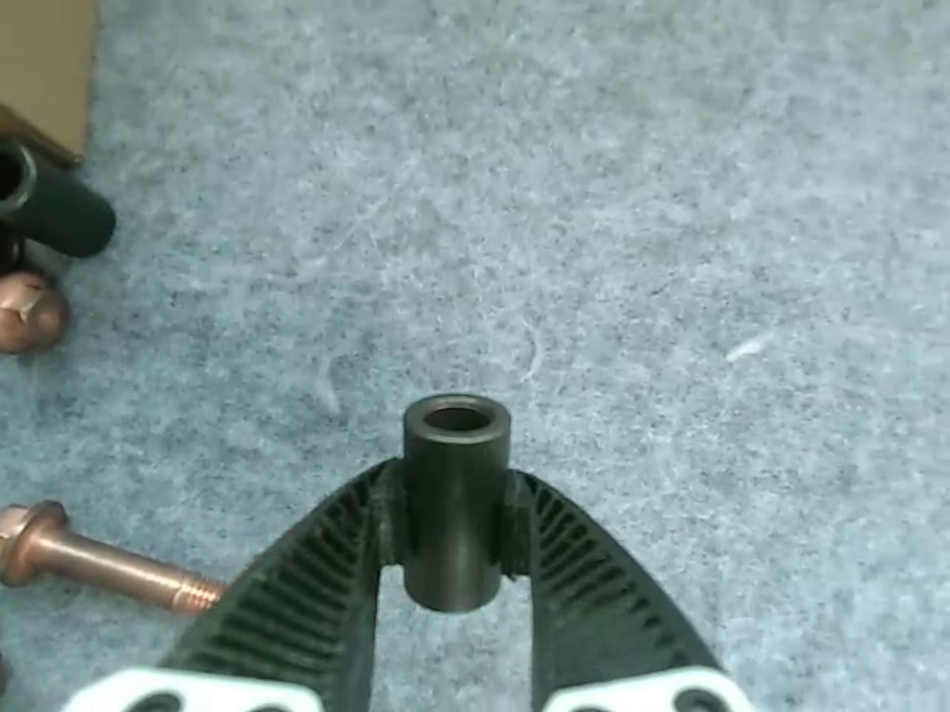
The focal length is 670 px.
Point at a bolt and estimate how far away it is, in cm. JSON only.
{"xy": [34, 315], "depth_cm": 16.0}
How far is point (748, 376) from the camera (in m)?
0.171
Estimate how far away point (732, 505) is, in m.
0.167
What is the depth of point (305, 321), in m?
0.172
